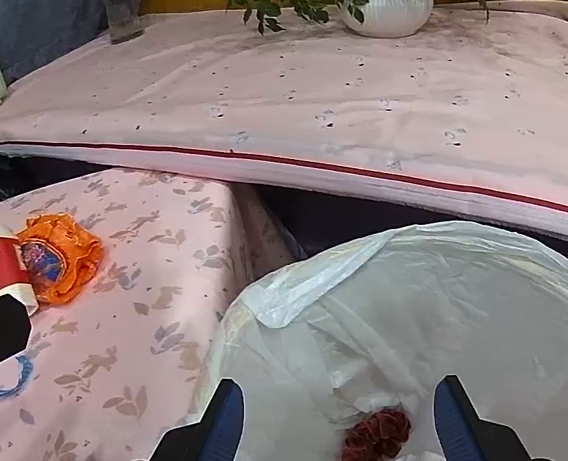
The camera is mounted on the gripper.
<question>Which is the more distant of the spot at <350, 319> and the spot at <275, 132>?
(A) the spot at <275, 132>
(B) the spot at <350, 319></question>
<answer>(A)</answer>
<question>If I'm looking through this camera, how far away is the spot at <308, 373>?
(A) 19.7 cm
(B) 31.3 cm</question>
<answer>(B)</answer>
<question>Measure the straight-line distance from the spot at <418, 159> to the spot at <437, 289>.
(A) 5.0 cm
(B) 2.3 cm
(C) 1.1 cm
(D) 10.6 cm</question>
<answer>(D)</answer>
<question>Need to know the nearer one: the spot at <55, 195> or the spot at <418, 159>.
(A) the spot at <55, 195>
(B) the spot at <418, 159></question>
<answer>(B)</answer>
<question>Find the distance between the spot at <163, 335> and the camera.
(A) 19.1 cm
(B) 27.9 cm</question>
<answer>(B)</answer>
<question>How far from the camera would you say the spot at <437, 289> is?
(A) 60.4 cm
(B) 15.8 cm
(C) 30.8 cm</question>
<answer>(C)</answer>
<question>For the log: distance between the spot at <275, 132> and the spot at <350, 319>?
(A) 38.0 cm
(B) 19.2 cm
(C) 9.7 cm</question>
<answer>(B)</answer>
